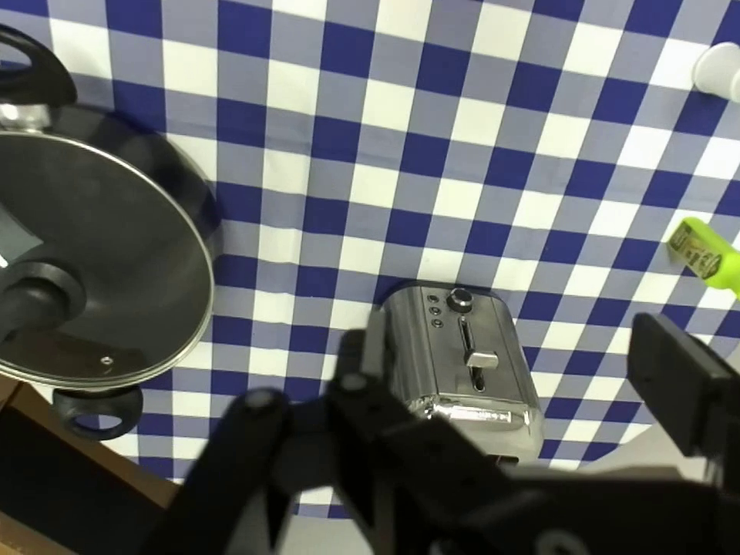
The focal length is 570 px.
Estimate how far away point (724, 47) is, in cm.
51.0
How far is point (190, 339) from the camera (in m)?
0.533
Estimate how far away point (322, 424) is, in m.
0.116
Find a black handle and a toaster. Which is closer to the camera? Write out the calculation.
Black handle: at (116, 403), depth ≈ 57.6 cm
Toaster: at (458, 371), depth ≈ 51.0 cm
Depths: 51.0 < 57.6
Closer to the camera: toaster
